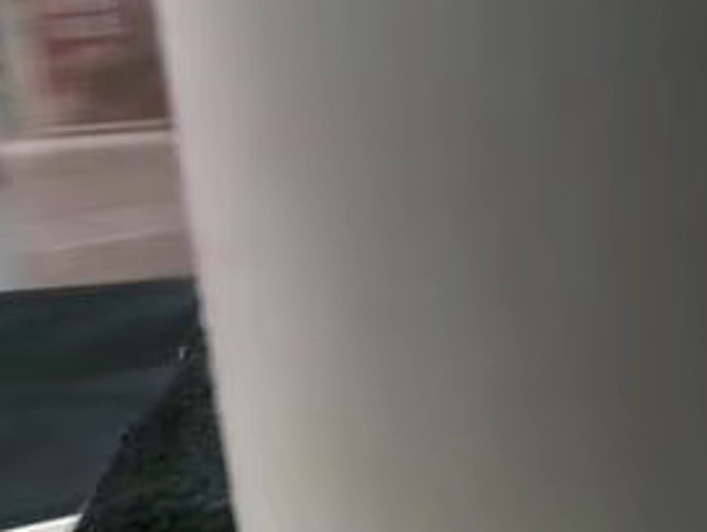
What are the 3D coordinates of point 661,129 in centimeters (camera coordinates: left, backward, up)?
(-1.4, -4.7, 0.6)

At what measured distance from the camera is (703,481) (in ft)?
0.18

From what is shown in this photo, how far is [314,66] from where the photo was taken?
0.171ft

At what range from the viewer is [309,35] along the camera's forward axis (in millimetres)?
52

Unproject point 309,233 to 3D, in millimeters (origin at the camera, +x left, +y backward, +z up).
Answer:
(2, -56, 2)

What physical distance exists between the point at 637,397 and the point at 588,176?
0.039 ft

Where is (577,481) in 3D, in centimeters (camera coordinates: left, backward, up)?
(-1.2, -5.5, -1.1)

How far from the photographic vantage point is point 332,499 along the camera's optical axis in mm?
63

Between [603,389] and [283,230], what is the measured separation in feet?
0.06

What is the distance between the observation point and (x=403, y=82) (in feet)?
0.17

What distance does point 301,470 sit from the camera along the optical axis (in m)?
0.06

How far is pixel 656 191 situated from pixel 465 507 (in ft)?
0.07

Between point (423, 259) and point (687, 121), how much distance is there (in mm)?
15

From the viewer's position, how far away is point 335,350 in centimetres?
5.8

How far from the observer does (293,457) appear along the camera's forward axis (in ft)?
0.21

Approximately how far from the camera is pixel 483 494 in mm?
58
